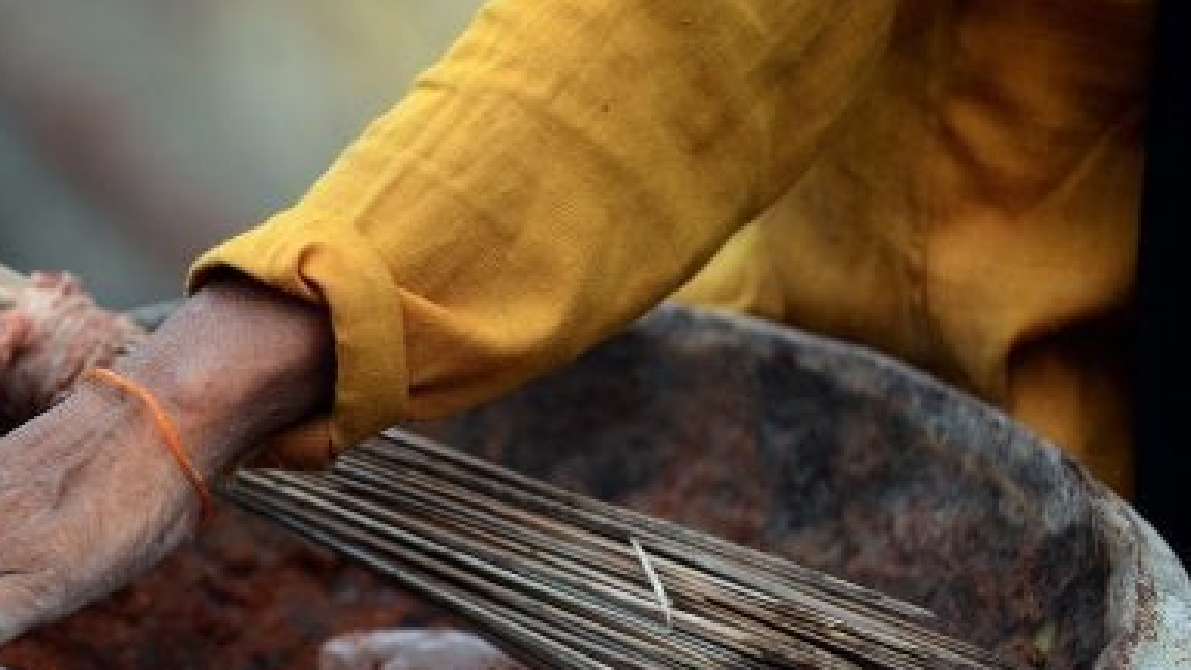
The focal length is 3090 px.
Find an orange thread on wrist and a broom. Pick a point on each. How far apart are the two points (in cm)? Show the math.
Orange thread on wrist: pixel (162, 432), depth: about 94.6 cm
Broom: pixel (451, 525), depth: about 110.1 cm
Difference across the image: about 10.0 cm
Depth difference = 110.1 - 94.6 = 15.5 cm
Distance = sqrt(difference across the image^2 + depth difference^2) = sqrt(10.0^2 + 15.5^2) = 18.4 cm
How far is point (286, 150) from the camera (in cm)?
163.4
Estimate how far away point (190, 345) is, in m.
0.95
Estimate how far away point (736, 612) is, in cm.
104.4
